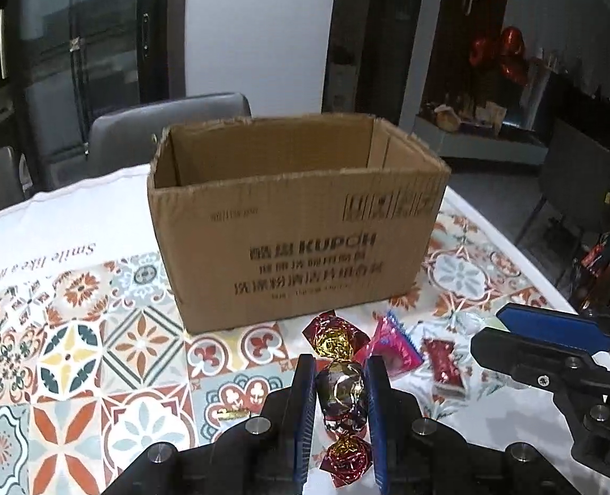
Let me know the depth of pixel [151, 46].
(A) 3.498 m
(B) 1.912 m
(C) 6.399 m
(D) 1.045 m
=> D
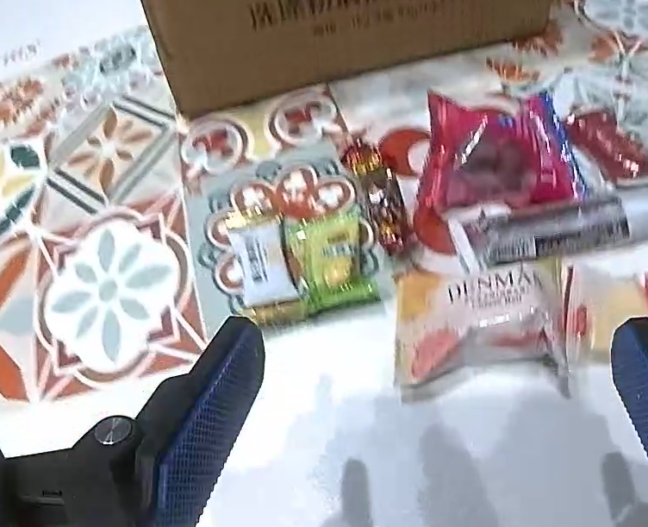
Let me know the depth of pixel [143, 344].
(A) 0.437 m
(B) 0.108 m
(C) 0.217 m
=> C
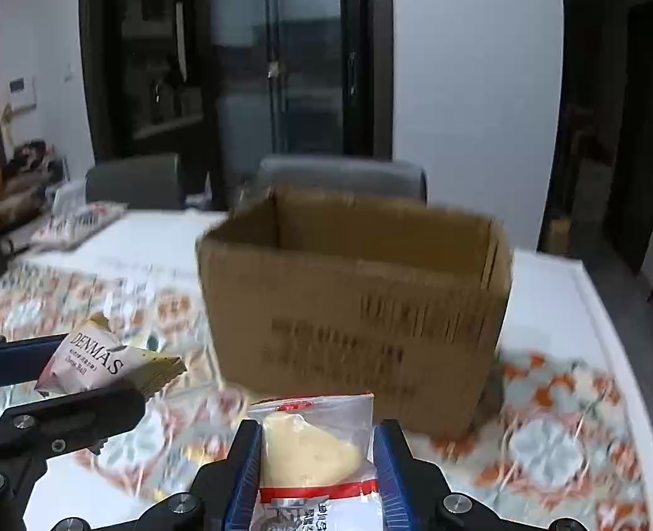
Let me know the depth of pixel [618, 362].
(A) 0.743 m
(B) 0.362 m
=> B
